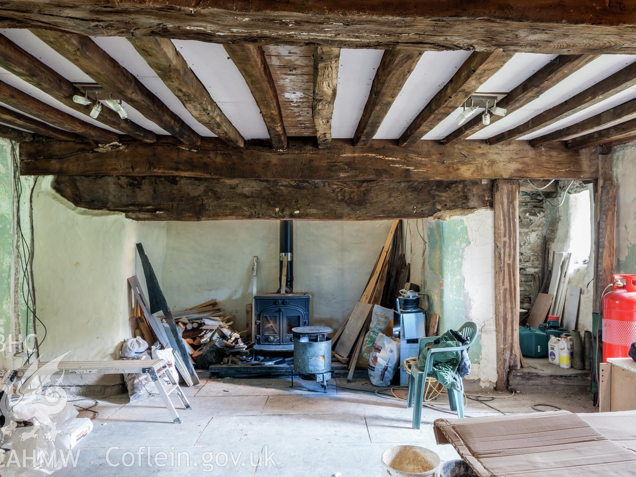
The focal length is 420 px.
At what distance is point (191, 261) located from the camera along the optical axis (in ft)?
22.9

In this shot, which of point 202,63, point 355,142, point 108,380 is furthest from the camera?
point 108,380

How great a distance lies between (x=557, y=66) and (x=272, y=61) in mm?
1433

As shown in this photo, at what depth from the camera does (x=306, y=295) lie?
6130 mm

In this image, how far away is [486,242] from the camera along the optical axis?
4.41 m

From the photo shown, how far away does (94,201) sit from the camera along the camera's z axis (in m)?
4.26

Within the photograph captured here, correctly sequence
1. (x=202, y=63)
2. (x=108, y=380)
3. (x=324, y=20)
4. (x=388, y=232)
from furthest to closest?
(x=388, y=232) → (x=108, y=380) → (x=202, y=63) → (x=324, y=20)

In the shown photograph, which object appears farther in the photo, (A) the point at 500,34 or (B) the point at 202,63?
(B) the point at 202,63

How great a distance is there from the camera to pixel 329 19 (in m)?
1.35

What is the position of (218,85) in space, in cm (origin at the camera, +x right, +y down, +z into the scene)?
(-59, -90, 252)

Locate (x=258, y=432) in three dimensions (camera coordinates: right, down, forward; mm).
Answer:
(-507, 1644, 3612)

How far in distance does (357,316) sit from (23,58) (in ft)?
16.1

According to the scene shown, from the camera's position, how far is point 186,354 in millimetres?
5261

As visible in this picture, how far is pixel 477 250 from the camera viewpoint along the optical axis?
174 inches

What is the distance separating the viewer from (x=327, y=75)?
2107mm

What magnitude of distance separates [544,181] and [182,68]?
200 inches

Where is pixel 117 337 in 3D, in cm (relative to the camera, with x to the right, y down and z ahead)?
(-218, 108, 468)

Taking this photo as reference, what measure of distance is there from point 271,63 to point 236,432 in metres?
2.95

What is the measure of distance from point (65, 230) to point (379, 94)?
139 inches

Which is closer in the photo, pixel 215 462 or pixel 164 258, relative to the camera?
pixel 215 462

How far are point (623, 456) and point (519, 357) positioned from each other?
3.08 metres

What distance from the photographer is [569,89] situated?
2.56 m
